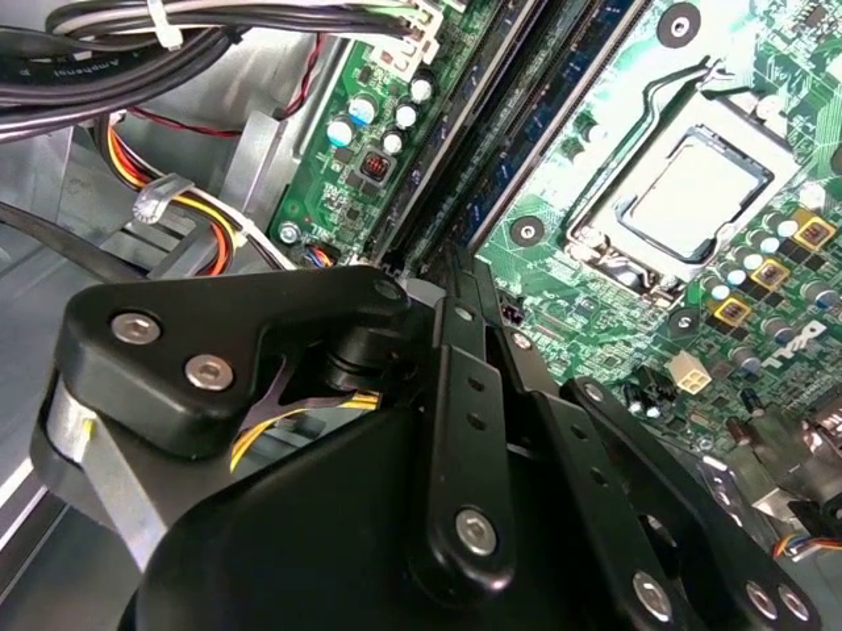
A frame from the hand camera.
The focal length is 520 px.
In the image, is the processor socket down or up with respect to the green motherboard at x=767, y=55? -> down
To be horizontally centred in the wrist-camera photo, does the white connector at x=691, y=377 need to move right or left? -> left
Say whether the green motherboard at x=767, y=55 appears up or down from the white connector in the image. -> up
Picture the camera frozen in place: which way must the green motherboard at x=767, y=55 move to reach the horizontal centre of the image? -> left
